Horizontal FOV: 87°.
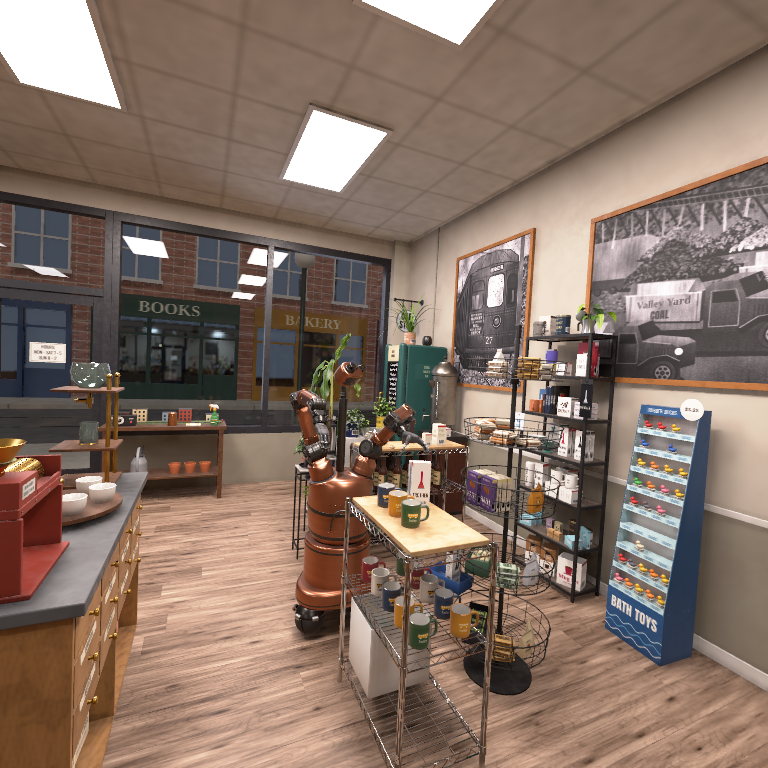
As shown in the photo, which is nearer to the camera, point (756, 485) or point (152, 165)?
point (756, 485)

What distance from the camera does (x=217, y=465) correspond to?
473.4 centimetres

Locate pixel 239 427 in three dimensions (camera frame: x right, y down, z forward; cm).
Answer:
(-178.1, 53.6, 497.7)

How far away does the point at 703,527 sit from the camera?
2.298 m

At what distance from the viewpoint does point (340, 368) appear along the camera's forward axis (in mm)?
2339

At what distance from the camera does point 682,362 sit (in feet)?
7.918

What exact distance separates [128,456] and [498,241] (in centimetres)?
457.1

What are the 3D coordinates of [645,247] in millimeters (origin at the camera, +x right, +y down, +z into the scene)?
(1709, -892, 2638)

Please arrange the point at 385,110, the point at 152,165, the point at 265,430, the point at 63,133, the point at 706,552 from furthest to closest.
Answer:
1. the point at 265,430
2. the point at 152,165
3. the point at 63,133
4. the point at 385,110
5. the point at 706,552

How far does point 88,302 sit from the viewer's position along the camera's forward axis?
4304 millimetres

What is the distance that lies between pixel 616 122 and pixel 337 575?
11.424ft

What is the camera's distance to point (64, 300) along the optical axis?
13.844 feet

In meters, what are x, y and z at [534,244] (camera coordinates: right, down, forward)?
(1.320, -1.223, 3.540)

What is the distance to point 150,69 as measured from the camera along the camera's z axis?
2.517 m

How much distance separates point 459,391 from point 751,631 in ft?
9.540

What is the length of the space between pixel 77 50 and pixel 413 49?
1.960 m

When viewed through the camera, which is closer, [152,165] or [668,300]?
[668,300]

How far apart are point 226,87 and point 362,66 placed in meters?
0.939

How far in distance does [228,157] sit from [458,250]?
250.9 centimetres

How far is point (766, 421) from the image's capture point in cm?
205.8

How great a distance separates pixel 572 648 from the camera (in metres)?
2.265

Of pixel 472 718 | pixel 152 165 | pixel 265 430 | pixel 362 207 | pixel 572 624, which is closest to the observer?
pixel 472 718

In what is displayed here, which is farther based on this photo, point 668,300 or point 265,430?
point 265,430
